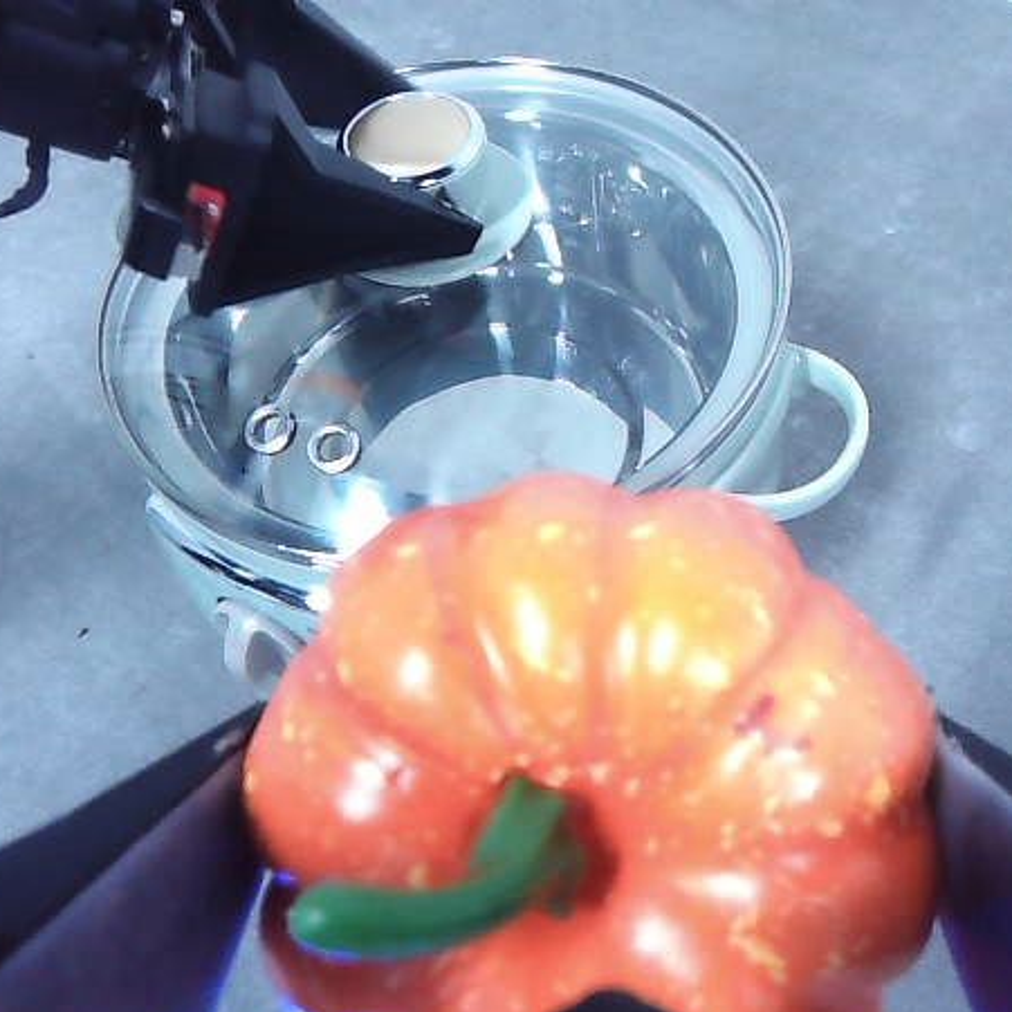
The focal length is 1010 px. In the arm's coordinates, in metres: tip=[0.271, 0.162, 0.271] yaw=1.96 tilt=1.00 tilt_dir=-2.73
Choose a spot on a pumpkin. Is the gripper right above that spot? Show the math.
Pumpkin: pixel (602, 761)
Spot straight below the gripper: (593, 730)
Gap right in the image: about 0.001 m
Gap up in the image: about -0.020 m
Image right, in the arm's axes = (cos(yaw), sin(yaw)) = (cos(1.96), sin(1.96)) = (-0.379, 0.925)
Image up, in the arm's axes = (-sin(yaw), cos(yaw)) = (-0.925, -0.379)
Move = gap right * image right + gap up * image up = 0.001 * (-0.379, 0.925) + (-0.020) * (-0.925, -0.379) = (0.018, 0.009) m
Target = tip + move = (0.271, 0.162) + (0.018, 0.009) = (0.289, 0.171) m
Distance to move = sqrt(0.018^2 + 0.009^2) = 0.02012 m
Lined up (within 0.02 m)? 0.02012 >= 0.02, so no
